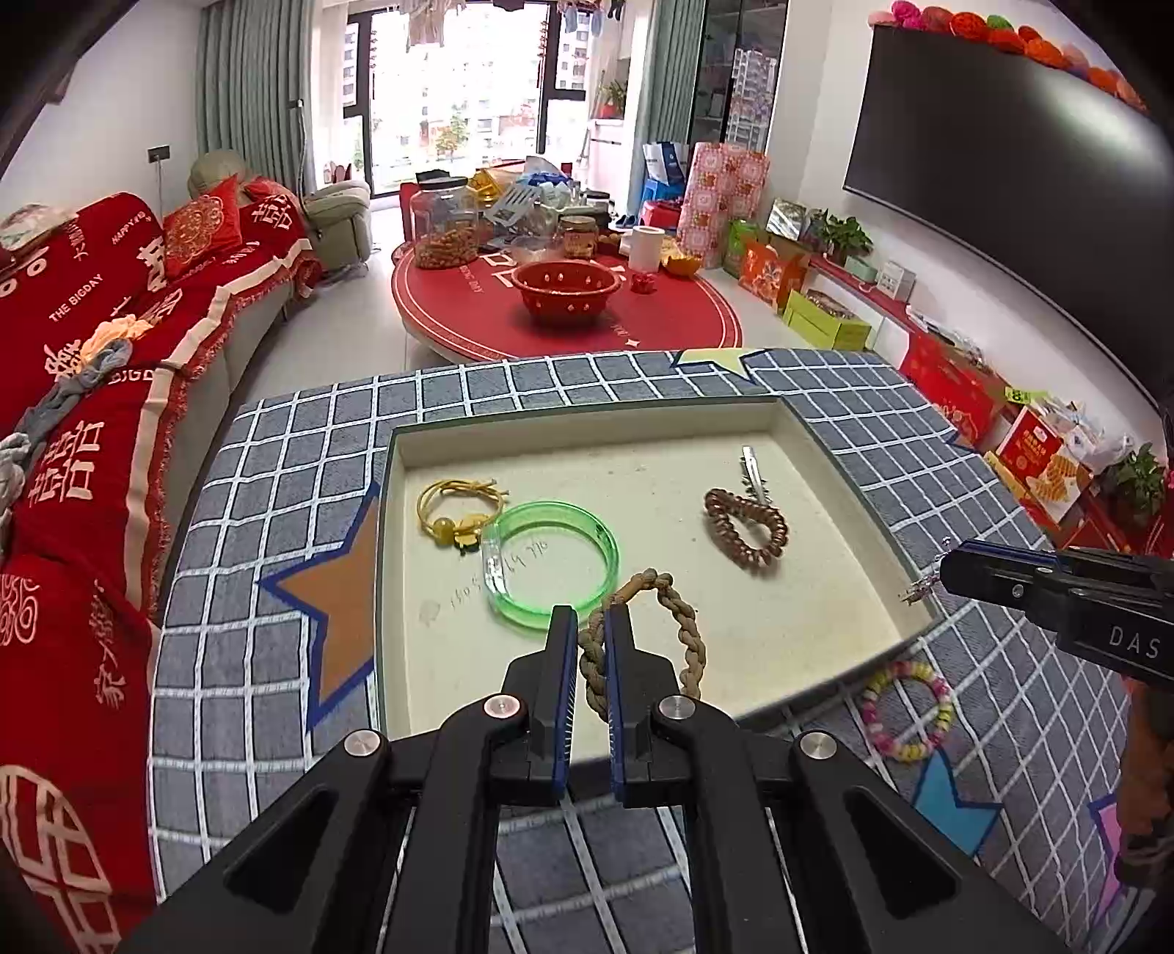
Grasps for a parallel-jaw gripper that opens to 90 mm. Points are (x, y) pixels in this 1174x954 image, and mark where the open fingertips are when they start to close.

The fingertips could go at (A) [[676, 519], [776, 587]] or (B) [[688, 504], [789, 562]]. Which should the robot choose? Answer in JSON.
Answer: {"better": "B", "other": "slips"}

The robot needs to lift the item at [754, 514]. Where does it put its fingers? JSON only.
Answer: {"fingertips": [[704, 488], [787, 573]]}

